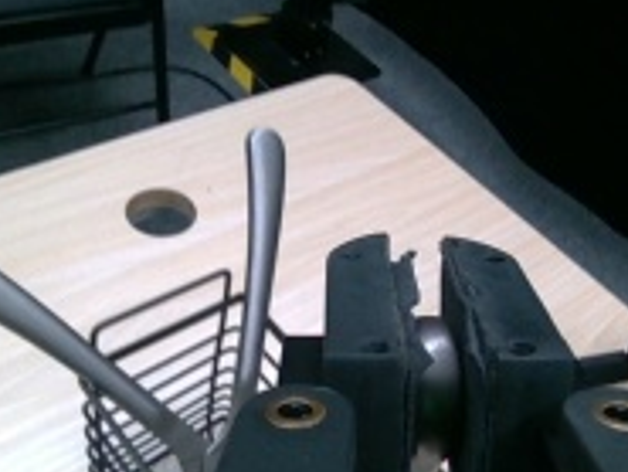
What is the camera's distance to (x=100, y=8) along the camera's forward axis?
1.12m

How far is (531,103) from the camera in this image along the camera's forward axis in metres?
1.42

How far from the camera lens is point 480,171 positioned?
4.963 ft

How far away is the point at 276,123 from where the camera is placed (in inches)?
24.55

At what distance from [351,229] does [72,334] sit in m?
0.30

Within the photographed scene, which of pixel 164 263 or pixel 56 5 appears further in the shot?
pixel 56 5

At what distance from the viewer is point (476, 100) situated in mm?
1550

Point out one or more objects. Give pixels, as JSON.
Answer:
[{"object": "silver metal utensil", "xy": [429, 361]}]

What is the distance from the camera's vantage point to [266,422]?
0.228 ft

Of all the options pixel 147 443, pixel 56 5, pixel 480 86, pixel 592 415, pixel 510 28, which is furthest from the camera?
pixel 480 86

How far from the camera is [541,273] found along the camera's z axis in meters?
0.55

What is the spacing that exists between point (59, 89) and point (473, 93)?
875mm

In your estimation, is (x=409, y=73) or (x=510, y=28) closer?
(x=510, y=28)

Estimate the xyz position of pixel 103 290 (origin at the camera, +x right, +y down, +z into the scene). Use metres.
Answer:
(-0.132, 0.035, 0.474)

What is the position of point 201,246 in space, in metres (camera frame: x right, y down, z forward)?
(-0.076, 0.007, 0.514)

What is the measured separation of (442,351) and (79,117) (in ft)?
5.11

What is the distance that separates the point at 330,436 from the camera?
67 mm
